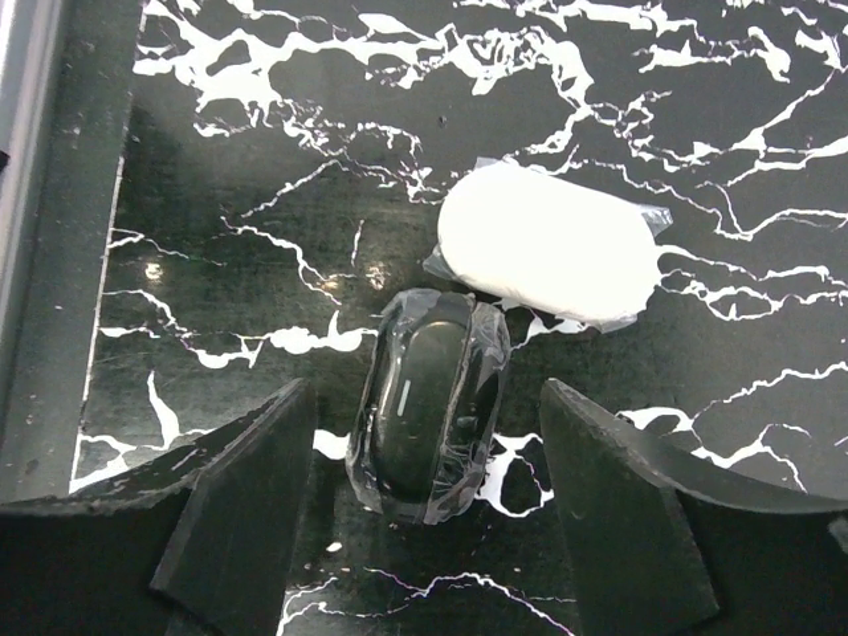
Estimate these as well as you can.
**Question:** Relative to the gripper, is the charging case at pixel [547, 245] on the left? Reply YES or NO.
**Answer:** NO

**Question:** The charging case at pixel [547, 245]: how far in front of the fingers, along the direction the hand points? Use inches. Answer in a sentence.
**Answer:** In the gripper's forward direction, the gap from the tips to the charging case at pixel [547, 245] measures 1.4in.

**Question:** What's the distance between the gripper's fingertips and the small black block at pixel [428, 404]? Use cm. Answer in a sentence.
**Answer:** From the end effector fingertips to the small black block at pixel [428, 404] it is 0.9cm.

